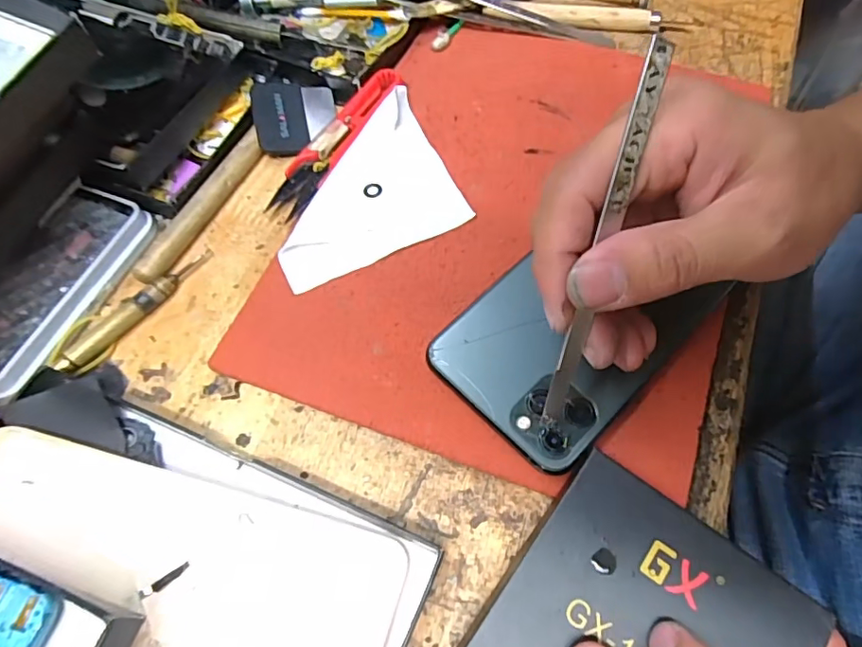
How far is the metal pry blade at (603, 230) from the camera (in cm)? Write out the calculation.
Endpoints: (666, 37), (550, 423)
Actual size ≈ 13.3 cm
Size in the image = √((666 - 550)² + (423 - 37)²) = 403 px
Focal length ≈ 540 px
Depth = focal length · actual size / size in the image = 540 · 13.3 / 403 = 17.8 cm
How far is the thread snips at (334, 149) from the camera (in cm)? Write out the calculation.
Endpoints: (389, 69), (278, 211)
Actual size ≈ 9.1 cm
Size in the image = √((389 - 278)² + (211 - 69)²) = 180 px
Depth = focal length · actual size / size in the image = 540 · 9.1 / 180 = 27.3 cm
